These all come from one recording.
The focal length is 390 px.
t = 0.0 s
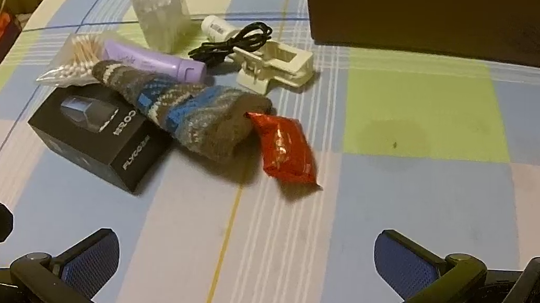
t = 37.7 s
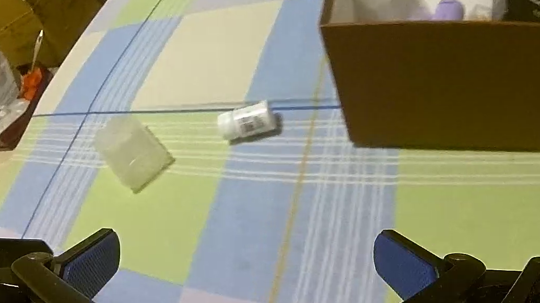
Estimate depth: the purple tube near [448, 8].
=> Estimated at 0.309 metres.
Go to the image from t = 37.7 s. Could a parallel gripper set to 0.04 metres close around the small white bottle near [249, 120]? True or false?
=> True.
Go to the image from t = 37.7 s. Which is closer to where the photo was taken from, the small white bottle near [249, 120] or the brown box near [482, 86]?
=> The brown box is nearer.
